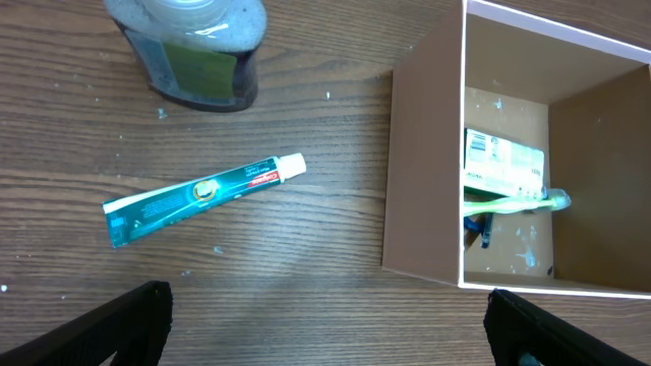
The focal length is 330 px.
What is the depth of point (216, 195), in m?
0.239
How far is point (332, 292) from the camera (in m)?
0.268
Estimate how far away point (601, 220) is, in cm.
28.4
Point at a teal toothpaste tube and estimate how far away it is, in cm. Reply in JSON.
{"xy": [143, 212], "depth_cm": 23.1}
